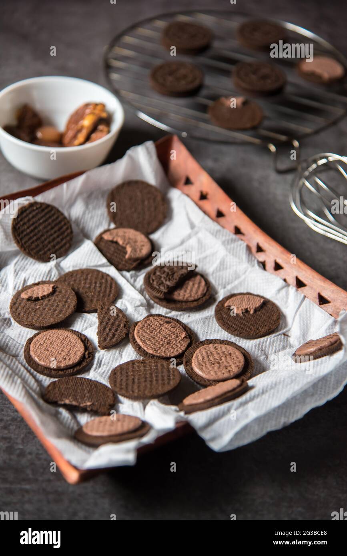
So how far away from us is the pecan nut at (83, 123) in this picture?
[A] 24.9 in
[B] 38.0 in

A

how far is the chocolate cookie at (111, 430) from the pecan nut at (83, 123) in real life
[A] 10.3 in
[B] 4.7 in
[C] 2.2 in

A

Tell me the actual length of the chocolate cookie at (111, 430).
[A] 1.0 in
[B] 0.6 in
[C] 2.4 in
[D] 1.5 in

D

